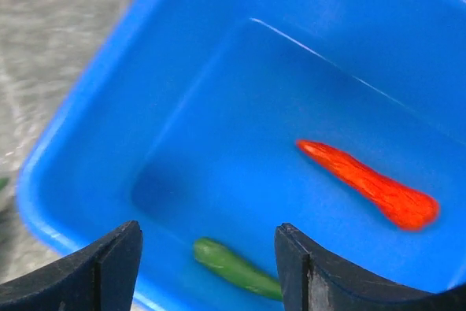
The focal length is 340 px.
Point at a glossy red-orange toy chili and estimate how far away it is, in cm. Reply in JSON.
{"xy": [407, 206], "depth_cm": 30.7}
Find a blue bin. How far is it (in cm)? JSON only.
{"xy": [404, 80], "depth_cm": 32.7}
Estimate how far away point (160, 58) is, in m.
0.29
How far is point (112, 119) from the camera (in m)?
0.27
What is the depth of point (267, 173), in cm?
34.9
